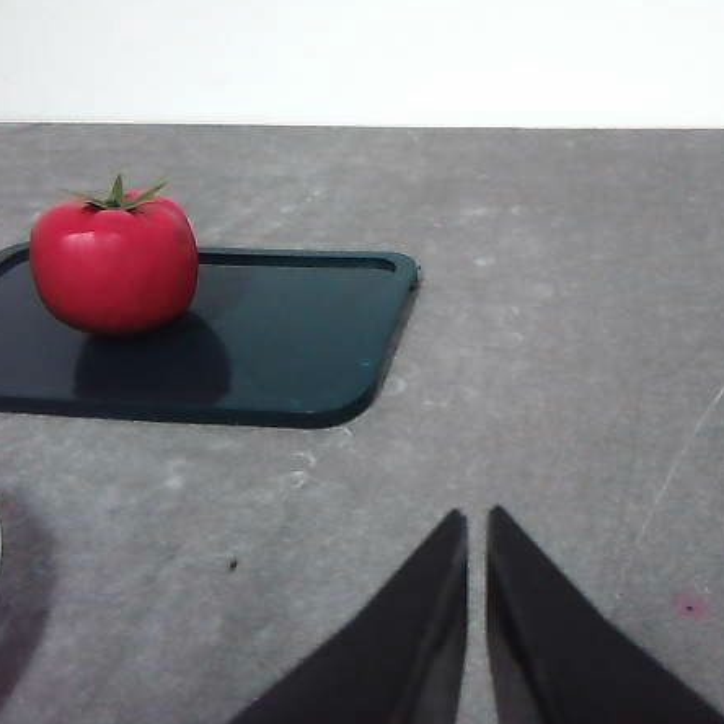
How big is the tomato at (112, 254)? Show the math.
Actual size ≈ 6.8 cm
Opposite edges: (86, 198), (147, 328)
Size in pixels = √((147 - 86)² + (328 - 198)²) = 144 px
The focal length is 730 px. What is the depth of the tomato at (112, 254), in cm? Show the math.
Distance = focal length · actual size / size in pixels = 730 · 6.8 / 144 = 34.5 cm
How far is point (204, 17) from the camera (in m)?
0.652
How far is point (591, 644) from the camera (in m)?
0.080
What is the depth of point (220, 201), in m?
0.546
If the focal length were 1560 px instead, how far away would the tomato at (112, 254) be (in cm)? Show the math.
Distance = focal length · actual size / size in pixels = 1560 · 6.8 / 144 = 73.7 cm
